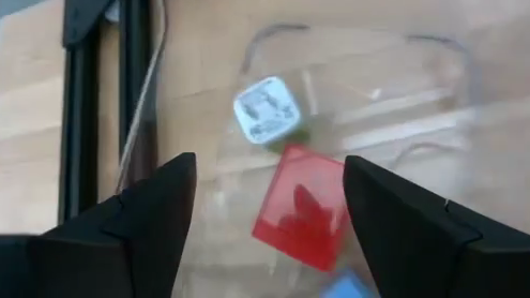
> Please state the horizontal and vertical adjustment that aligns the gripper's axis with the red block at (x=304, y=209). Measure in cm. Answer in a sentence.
Shift 2.6 cm to the right and 5.8 cm down.
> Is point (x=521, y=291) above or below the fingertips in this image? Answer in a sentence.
Point (x=521, y=291) appears below the fingertips in the image.
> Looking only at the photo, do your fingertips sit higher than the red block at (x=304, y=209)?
Yes.
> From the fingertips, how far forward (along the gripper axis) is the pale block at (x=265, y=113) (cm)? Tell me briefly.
8.3 cm along the approach axis.
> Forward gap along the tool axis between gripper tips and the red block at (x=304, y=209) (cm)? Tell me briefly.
Around 5.9 cm to go.
